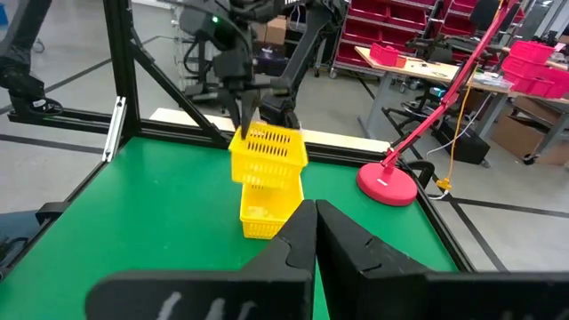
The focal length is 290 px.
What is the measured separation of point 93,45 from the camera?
3466 millimetres

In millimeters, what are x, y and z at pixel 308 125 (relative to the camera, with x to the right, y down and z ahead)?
(217, -343, 2755)

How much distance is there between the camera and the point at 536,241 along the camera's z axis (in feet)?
6.33

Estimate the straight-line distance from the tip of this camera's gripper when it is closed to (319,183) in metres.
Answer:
0.57

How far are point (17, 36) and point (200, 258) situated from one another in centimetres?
60.2

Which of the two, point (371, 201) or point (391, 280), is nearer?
point (391, 280)

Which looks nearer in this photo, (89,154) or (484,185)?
(89,154)

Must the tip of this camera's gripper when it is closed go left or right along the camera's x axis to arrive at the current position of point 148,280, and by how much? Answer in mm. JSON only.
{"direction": "left", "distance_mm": 27}

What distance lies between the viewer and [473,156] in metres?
2.70

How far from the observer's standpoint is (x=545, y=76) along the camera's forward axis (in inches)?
88.53

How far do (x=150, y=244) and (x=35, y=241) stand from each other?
6.48 inches

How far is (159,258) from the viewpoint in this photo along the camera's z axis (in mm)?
443

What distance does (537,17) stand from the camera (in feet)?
12.58

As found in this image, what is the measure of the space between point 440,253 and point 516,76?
2466mm

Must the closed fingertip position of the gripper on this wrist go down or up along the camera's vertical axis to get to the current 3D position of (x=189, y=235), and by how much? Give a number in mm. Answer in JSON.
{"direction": "down", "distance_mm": 106}

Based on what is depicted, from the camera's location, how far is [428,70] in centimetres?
236.9

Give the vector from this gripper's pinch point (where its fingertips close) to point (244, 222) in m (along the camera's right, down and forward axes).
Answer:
(-0.077, 0.082, 0.367)

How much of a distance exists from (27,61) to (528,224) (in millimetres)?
2835

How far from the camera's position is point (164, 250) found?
456mm

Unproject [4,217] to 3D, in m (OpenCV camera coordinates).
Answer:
(-0.467, 0.092, 0.474)

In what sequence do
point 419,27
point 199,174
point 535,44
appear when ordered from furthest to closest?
point 419,27, point 535,44, point 199,174

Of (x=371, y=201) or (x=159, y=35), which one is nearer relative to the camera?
(x=371, y=201)

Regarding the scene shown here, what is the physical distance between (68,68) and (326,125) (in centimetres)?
264.8

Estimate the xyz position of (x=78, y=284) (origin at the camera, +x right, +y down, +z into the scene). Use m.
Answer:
(-0.282, 0.167, 0.388)

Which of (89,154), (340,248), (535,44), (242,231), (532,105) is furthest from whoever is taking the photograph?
(532,105)

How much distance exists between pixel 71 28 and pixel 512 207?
17.388ft

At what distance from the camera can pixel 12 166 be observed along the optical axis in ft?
5.26
